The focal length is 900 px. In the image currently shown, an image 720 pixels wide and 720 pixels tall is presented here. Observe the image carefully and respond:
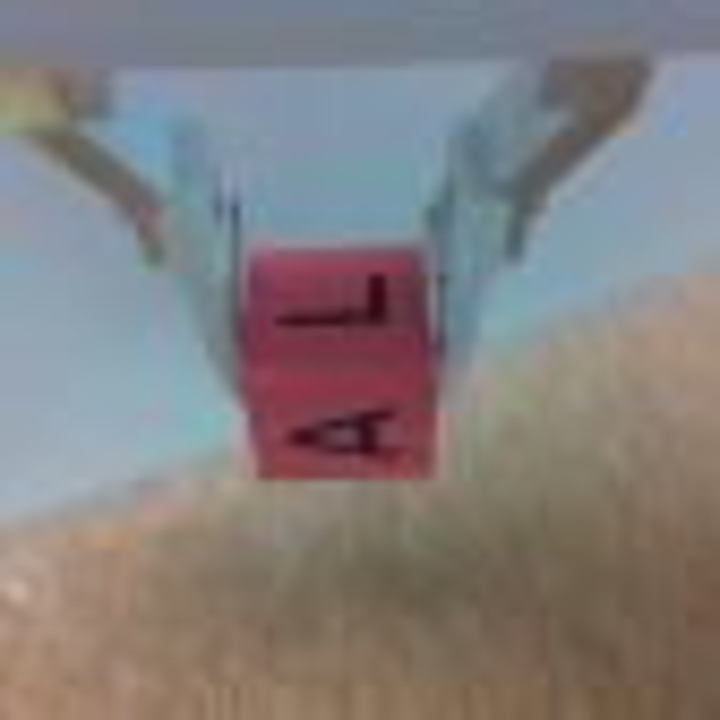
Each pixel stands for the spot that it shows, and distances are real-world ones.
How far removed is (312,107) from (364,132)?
0.018m

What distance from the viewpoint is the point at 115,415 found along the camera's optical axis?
0.272 m

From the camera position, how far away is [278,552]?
274 mm

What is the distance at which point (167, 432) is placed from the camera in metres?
0.285

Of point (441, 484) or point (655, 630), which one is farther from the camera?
point (441, 484)

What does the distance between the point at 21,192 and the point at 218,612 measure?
12.7cm

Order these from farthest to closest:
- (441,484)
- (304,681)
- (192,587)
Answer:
(441,484)
(192,587)
(304,681)

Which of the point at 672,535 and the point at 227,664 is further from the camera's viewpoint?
the point at 672,535

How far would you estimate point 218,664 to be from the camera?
0.249 meters

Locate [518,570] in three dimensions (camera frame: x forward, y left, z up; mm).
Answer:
(267, -44, -62)

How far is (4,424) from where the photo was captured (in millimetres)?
254

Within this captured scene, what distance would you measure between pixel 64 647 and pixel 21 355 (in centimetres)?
8.2

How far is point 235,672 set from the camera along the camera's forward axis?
0.247 metres

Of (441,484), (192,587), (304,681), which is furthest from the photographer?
(441,484)

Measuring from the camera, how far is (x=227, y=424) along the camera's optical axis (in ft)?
0.967

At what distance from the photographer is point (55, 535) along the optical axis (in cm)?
27.9

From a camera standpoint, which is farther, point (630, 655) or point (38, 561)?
point (38, 561)

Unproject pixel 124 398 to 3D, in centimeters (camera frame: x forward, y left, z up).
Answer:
(26.9, 7.3, -1.1)

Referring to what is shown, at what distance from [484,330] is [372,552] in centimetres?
9.8

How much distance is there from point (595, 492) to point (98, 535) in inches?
6.13

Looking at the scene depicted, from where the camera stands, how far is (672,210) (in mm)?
341

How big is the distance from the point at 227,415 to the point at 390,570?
7.3 centimetres

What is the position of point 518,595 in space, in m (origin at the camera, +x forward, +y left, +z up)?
(0.261, -0.043, -0.068)
